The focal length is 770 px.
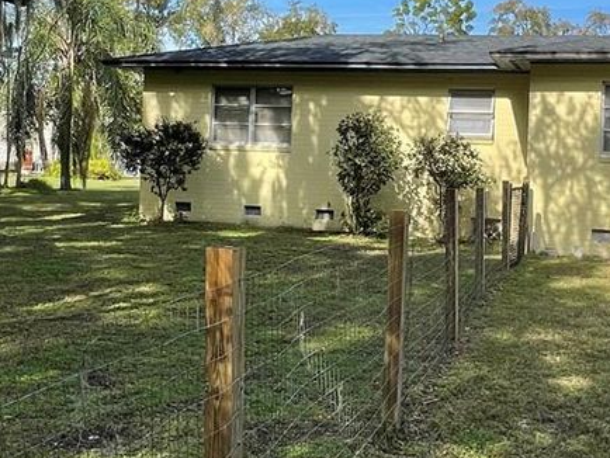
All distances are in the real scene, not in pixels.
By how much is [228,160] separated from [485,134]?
4.47 meters

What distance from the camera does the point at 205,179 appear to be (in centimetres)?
1362

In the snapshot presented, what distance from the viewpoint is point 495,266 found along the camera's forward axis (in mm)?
9497

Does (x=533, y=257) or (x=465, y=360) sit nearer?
(x=465, y=360)

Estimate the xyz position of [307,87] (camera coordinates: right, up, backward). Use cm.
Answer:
(6, 242, -1302)

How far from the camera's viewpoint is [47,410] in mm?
4126

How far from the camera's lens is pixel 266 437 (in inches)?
150

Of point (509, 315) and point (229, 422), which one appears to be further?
point (509, 315)

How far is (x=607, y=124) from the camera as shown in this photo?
10751 mm

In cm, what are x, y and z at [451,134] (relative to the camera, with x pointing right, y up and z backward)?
(242, 156, -1234)

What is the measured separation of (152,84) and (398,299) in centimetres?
1101

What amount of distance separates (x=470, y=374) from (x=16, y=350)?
2.94 m

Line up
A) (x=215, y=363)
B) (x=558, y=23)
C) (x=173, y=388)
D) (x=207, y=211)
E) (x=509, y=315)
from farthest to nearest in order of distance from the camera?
(x=558, y=23), (x=207, y=211), (x=509, y=315), (x=173, y=388), (x=215, y=363)

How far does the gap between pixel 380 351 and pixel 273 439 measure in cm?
180

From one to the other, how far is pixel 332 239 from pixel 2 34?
6220 mm

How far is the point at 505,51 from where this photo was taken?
10.8 metres

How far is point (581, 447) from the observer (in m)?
3.67

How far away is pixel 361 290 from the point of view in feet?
25.3

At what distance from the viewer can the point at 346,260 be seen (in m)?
9.87

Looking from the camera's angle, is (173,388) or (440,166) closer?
(173,388)

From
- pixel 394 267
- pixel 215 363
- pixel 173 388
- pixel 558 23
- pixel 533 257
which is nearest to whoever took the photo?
pixel 215 363

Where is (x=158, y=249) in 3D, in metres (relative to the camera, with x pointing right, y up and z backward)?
(-1.89, -0.24, -10.34)

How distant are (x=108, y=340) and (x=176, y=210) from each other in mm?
8270
